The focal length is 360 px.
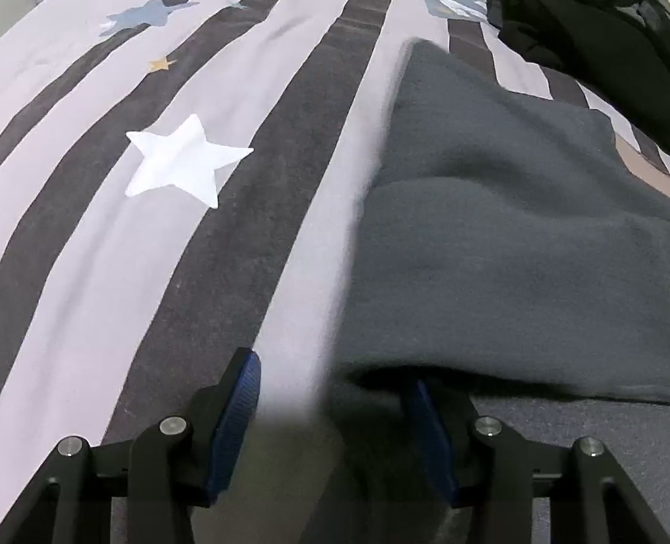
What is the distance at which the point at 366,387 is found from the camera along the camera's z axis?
0.401 feet

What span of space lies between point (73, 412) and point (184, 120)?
0.154 meters

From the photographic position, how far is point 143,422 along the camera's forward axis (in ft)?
0.358

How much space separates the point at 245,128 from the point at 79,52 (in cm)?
21.3

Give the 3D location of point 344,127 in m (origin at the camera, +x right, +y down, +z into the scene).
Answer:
(0.005, -0.076, 0.184)

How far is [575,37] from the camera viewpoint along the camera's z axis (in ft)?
0.796

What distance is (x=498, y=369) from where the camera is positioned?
0.363 feet

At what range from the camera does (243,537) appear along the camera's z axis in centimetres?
9.6

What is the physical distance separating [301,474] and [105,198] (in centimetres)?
14.6

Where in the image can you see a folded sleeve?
(549, 275)

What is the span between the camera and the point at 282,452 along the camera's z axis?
111 mm

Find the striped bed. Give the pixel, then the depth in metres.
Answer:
(106,228), 0.140 metres

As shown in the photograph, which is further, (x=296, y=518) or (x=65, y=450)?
(x=296, y=518)

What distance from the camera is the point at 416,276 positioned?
0.131 metres

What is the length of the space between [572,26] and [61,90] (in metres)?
0.452

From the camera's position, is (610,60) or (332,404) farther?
(610,60)

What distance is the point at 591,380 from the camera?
0.391 ft

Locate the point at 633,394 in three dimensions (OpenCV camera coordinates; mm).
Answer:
(140, 59, 121)

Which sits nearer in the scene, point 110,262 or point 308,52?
point 110,262
